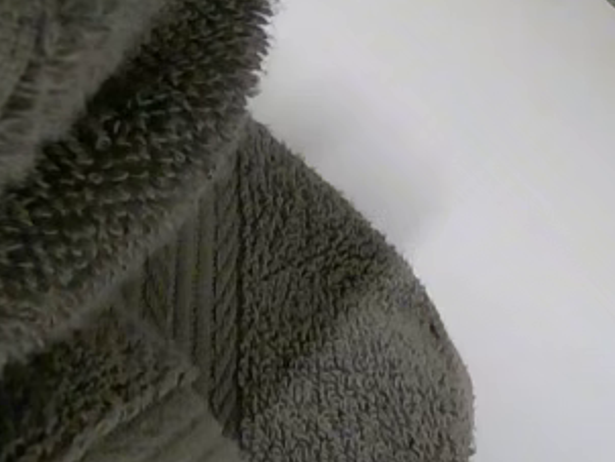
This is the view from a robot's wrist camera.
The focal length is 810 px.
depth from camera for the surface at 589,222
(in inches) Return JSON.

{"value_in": 15.7}

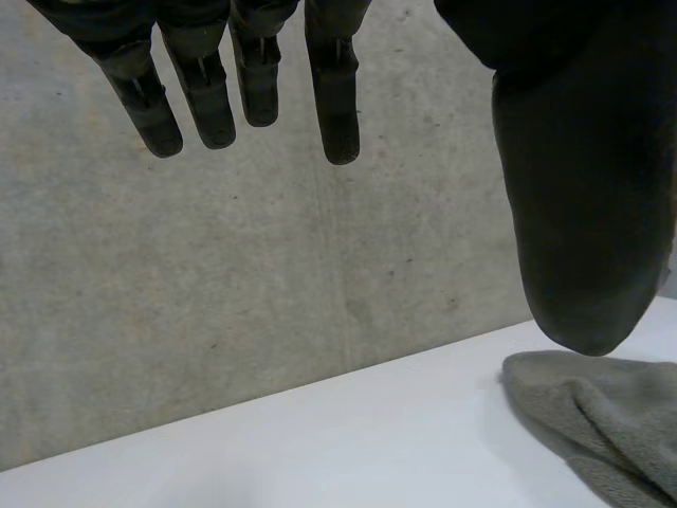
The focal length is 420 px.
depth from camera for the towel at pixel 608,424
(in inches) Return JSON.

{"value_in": 16.0}

